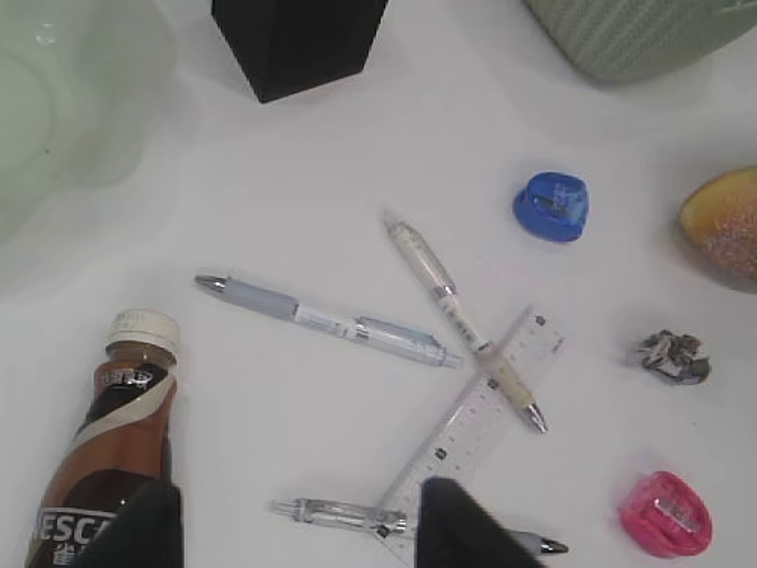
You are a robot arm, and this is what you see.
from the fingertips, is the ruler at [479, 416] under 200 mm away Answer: No.
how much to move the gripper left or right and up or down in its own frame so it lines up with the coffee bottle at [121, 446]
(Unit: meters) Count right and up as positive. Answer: -0.073, -0.082
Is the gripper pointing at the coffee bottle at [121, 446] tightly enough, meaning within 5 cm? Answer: No.
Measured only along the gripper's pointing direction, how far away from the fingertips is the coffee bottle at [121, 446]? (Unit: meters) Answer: 0.173
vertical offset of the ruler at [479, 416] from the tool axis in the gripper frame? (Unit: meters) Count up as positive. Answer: -0.104
